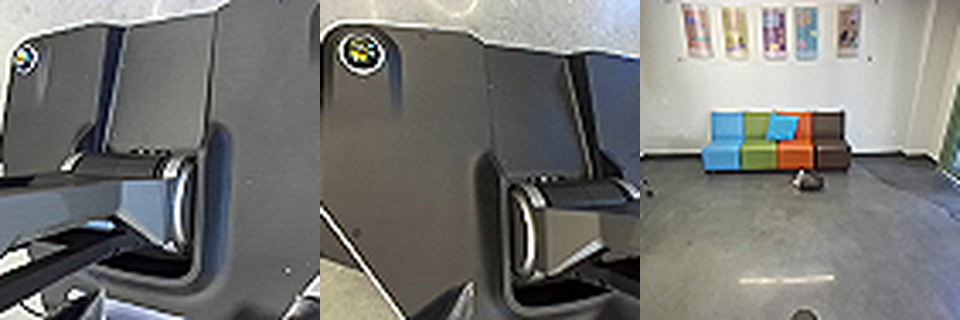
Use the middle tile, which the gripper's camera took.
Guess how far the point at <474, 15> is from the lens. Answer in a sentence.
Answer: The point at <474, 15> sits 79 cm from the camera.
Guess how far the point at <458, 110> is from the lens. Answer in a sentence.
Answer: The point at <458, 110> sits 45 cm from the camera.
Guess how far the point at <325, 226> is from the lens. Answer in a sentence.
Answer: The point at <325, 226> sits 39 cm from the camera.
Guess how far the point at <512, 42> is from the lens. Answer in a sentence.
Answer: The point at <512, 42> sits 82 cm from the camera.
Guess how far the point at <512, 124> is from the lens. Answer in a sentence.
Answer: The point at <512, 124> sits 51 cm from the camera.
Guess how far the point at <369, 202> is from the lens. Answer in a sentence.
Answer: The point at <369, 202> sits 40 cm from the camera.
